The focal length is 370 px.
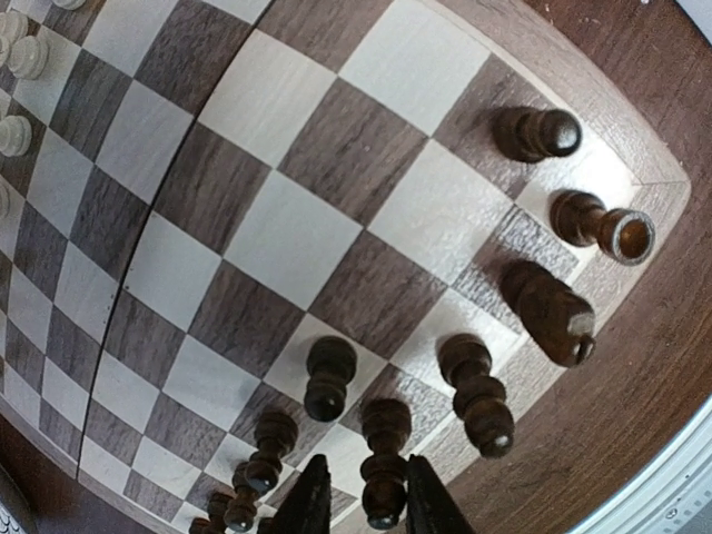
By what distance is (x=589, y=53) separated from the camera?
0.104 m

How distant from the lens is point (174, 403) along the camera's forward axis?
123 millimetres

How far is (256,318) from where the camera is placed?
111 millimetres

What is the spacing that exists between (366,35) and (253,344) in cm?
9.7

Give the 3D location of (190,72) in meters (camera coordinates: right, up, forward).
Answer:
(-0.050, 0.059, 0.089)

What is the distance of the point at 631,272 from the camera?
0.104 metres

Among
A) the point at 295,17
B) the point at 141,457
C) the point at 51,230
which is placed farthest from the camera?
the point at 141,457

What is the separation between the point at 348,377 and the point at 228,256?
0.050 m

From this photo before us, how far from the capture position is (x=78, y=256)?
0.107 meters

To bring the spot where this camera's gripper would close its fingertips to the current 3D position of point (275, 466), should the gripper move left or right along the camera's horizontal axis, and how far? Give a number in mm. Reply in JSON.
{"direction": "left", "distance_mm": 29}

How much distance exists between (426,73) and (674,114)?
0.113 metres

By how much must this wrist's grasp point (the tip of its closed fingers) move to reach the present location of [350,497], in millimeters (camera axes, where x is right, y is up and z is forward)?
(-7, -38, 43)

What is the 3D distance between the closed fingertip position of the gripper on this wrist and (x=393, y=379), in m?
0.032

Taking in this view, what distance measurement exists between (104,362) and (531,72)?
6.94 inches

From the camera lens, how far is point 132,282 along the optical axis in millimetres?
109

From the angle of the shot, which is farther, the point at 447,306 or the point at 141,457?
the point at 141,457

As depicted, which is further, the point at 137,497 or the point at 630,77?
the point at 137,497

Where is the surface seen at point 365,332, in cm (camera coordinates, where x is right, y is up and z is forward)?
(0.0, -1.6, 11.2)

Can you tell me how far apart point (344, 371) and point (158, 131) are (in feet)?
0.296

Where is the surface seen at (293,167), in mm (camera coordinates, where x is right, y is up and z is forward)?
(-20, 30, 97)

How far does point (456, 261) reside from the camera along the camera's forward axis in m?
0.105

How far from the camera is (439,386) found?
118 millimetres

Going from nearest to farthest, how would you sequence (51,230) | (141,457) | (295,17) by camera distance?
(295,17) → (51,230) → (141,457)

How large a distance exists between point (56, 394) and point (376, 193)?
0.554 feet

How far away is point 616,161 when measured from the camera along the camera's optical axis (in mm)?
93

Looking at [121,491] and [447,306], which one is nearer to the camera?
[447,306]

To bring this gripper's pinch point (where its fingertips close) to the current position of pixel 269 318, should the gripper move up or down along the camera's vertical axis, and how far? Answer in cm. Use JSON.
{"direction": "up", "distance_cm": 4.0}
